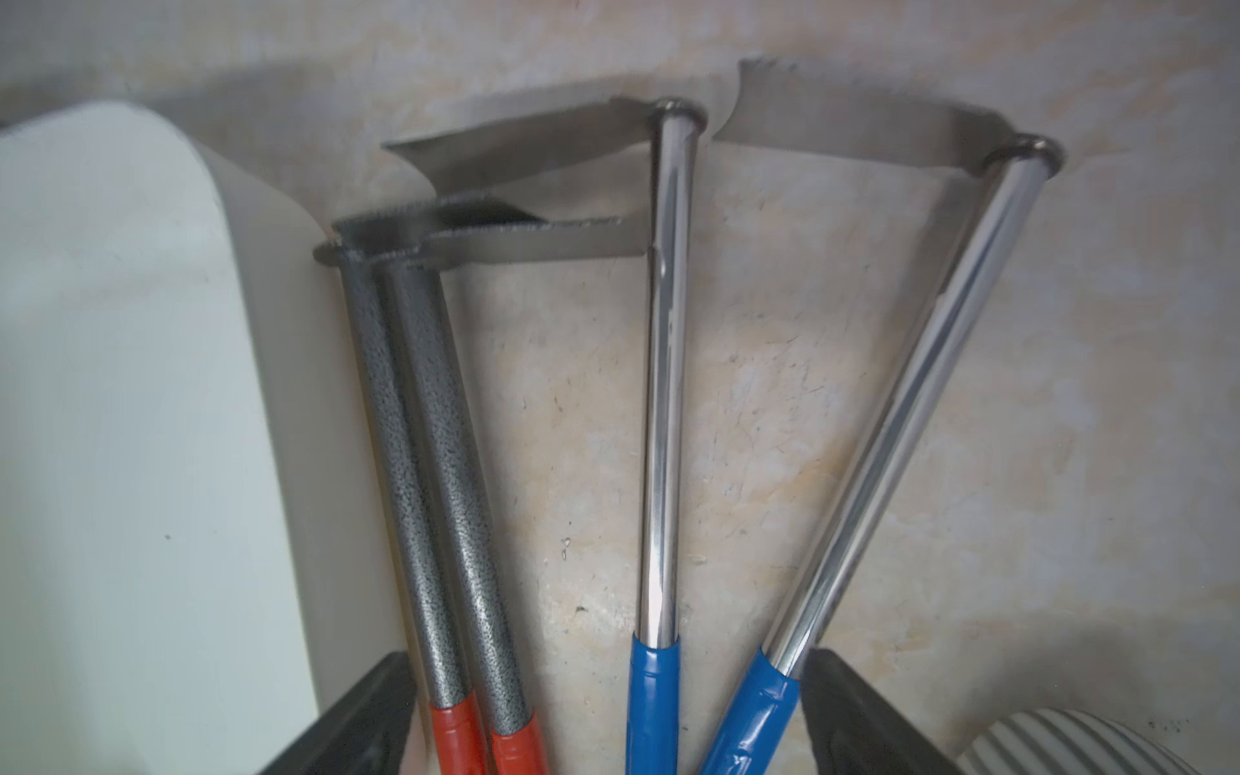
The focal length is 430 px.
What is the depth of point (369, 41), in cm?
23.6
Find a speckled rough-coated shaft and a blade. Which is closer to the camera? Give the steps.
Speckled rough-coated shaft: pixel (445, 431), depth ≈ 21.8 cm
Blade: pixel (816, 108), depth ≈ 18.6 cm
Comparison: 18.6 < 21.8
Closer: blade
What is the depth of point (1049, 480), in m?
0.205
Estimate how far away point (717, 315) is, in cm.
22.1
